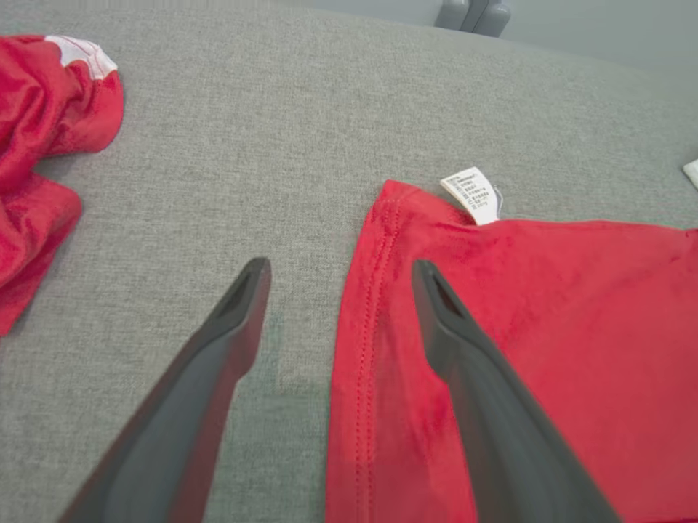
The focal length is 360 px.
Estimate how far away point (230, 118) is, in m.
0.196
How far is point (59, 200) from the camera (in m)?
0.155
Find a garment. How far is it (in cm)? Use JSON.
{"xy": [632, 313], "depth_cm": 18.2}
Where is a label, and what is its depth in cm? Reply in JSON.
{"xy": [467, 186], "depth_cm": 18.5}
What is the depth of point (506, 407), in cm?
6.3
